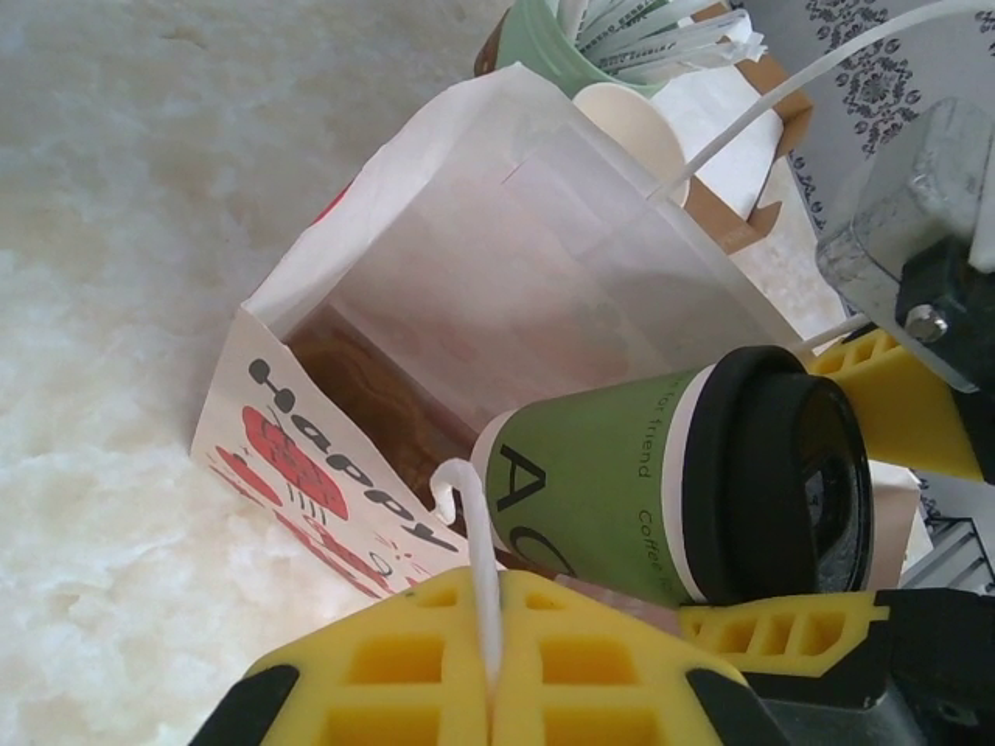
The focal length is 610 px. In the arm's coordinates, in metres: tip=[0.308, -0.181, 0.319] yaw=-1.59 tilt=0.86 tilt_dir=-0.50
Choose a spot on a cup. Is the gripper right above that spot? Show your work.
Cup: at (712, 485)
Spot straight below the gripper: (242, 564)
Error right in the image ≈ 0.076 m
Error up in the image ≈ 0.024 m
Image right, in the arm's axes = (cos(yaw), sin(yaw)) = (cos(-1.59), sin(-1.59)) = (-0.019, -1.000)
Image up, in the arm's axes = (-sin(yaw), cos(yaw)) = (1.000, -0.019)
Move = error right · image right + error up · image up = 0.076 · (-0.019, -1.000) + 0.024 · (1.000, -0.019) = (0.023, -0.076) m
Goal = tip + move = (0.308, -0.181) + (0.023, -0.076) = (0.331, -0.257) m
Distance to move = √(0.023² + (-0.076)²) = 0.079 m
Lined up (within 0.02 m)? 0.079 ≥ 0.02, so no
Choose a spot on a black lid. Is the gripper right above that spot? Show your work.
Black lid: at (775, 508)
Spot straight below the gripper: (242, 564)
Error right in the image ≈ 0.087 m
Error up in the image ≈ 0.019 m
Image right, in the arm's axes = (cos(yaw), sin(yaw)) = (cos(-1.59), sin(-1.59)) = (-0.019, -1.000)
Image up, in the arm's axes = (-sin(yaw), cos(yaw)) = (1.000, -0.019)
Move = error right · image right + error up · image up = 0.087 · (-0.019, -1.000) + 0.019 · (1.000, -0.019) = (0.017, -0.087) m
Goal = tip + move = (0.308, -0.181) + (0.017, -0.087) = (0.325, -0.268) m
Distance to move = √(0.017² + (-0.087)²) = 0.089 m
Lined up (within 0.02 m)? 0.089 ≥ 0.02, so no
